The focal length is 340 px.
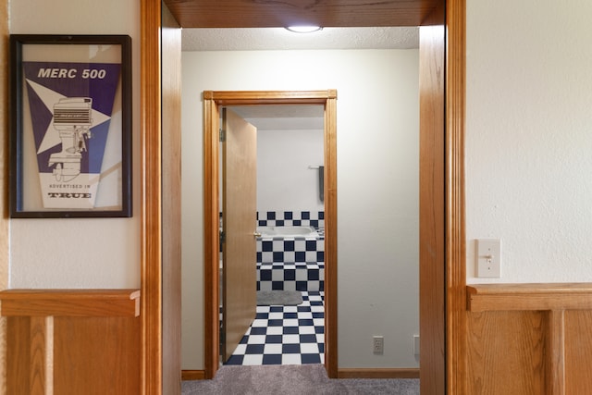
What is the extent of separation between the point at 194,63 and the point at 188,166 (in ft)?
2.37

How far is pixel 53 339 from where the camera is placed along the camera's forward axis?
1030mm

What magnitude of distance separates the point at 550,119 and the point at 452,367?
81cm

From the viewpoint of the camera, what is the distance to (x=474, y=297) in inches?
39.2

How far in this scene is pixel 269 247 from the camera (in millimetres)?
4629

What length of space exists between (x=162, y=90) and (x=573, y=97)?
49.6 inches

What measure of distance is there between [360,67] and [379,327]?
182 centimetres

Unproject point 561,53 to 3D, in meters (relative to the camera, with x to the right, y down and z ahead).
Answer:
(0.80, -0.44, 1.04)

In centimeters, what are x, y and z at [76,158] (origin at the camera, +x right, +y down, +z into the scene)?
(-66, -12, 103)

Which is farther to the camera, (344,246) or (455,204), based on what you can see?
(344,246)

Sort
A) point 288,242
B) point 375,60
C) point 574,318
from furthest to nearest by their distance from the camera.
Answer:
point 288,242 → point 375,60 → point 574,318

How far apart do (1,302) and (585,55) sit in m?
1.89

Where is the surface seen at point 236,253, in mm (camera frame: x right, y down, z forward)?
(-501, 466, 2883)

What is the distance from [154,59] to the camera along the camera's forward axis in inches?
40.6

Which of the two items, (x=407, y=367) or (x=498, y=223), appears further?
(x=407, y=367)

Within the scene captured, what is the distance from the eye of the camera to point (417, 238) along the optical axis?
240 centimetres

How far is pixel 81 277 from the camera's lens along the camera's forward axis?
1041mm

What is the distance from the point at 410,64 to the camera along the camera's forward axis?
2398 millimetres

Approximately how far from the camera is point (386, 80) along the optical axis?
2383 millimetres

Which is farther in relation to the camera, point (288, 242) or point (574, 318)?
point (288, 242)

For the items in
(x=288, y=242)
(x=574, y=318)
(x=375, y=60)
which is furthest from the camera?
(x=288, y=242)

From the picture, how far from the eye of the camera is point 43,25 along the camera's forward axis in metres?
1.03

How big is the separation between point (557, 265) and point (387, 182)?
140cm
